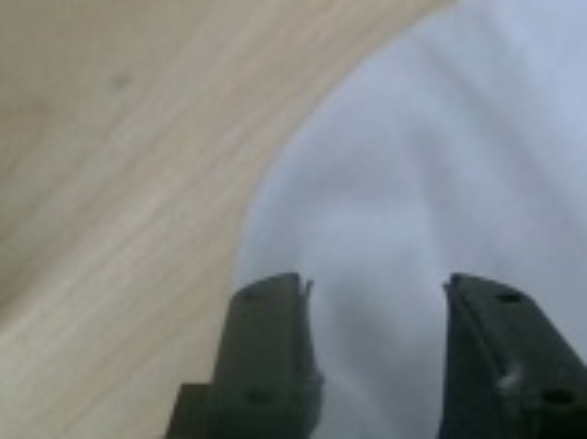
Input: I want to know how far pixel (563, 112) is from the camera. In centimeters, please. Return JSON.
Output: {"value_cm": 15.6}
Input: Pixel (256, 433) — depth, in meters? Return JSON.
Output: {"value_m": 0.074}
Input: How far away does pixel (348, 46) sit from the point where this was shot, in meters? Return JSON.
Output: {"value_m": 0.156}
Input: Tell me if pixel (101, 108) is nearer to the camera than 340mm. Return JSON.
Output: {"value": true}
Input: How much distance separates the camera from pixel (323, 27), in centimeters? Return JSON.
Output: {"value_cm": 15.6}
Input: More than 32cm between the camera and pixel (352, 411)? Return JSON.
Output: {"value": false}
